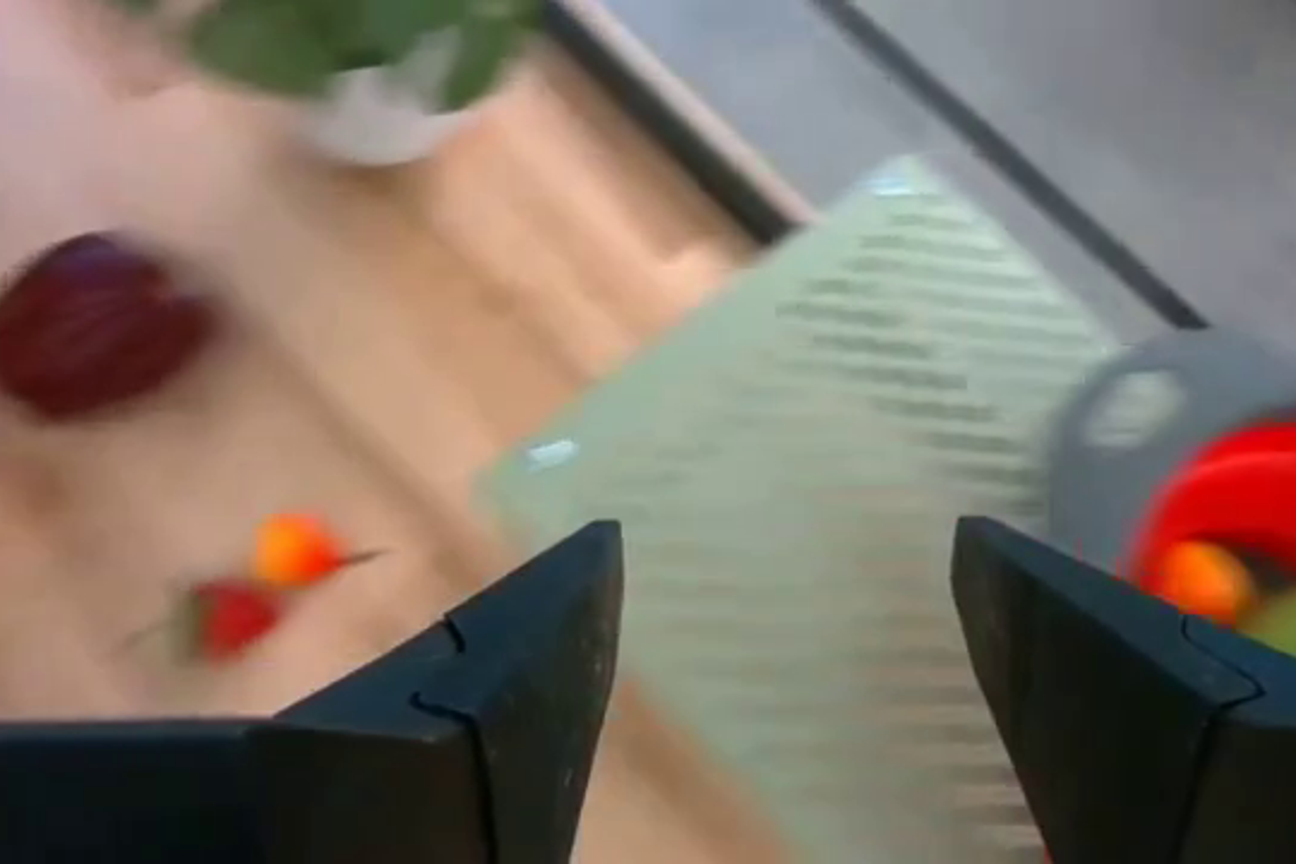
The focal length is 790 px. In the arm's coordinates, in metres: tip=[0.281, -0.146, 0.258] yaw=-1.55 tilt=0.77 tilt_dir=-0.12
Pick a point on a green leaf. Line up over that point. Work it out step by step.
Green leaf: at (260, 46)
Going straight down, the gripper lands at: (707, 665)
Offset right in the picture ≈ -0.158 m
Offset up in the picture ≈ 0.193 m
Picture right, in the arm's axes = (cos(yaw), sin(yaw)) = (cos(-1.55), sin(-1.55)) = (0.021, -1.000)
Picture up, in the arm's axes = (-sin(yaw), cos(yaw)) = (1.000, 0.021)
Move = offset right × picture right + offset up × picture up = -0.158 × (0.021, -1.000) + 0.193 × (1.000, 0.021) = (0.190, 0.162) m
Goal = tip + move = (0.281, -0.146) + (0.190, 0.162) = (0.471, 0.016) m
Distance to move = √(0.190² + 0.162²) = 0.250 m
Lined up to begin with (within 0.02 m)? 0.250 ≥ 0.02, so no
